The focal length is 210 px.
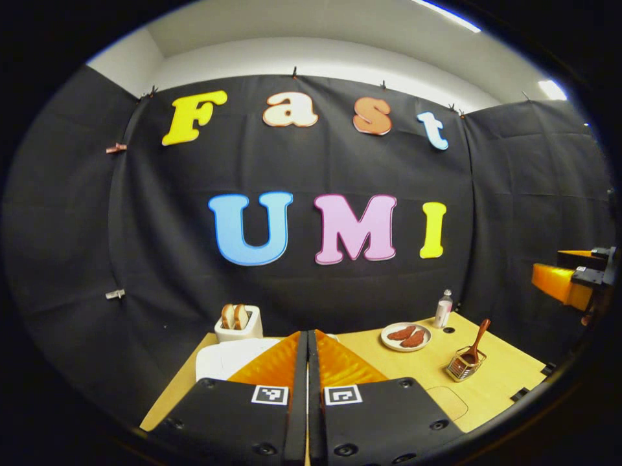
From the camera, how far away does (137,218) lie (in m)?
0.654

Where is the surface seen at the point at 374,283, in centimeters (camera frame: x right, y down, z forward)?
(26.3, 23.5, 80.9)

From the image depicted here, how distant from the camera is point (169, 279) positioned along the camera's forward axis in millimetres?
696

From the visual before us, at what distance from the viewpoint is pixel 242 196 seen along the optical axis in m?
0.744

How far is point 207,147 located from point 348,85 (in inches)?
29.53

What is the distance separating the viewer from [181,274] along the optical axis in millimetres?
707

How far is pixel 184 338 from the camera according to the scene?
0.702 m

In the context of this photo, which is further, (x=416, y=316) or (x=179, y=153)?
(x=416, y=316)

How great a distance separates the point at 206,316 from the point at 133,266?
0.412 metres

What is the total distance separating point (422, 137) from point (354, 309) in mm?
952

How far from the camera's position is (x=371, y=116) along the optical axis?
2.524 feet

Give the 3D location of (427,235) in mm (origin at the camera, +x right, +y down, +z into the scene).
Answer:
(501, 8, 787)

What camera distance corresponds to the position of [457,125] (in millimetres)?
795

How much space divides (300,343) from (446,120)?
50.58 inches

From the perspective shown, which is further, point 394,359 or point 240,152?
point 240,152

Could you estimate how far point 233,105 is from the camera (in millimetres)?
718
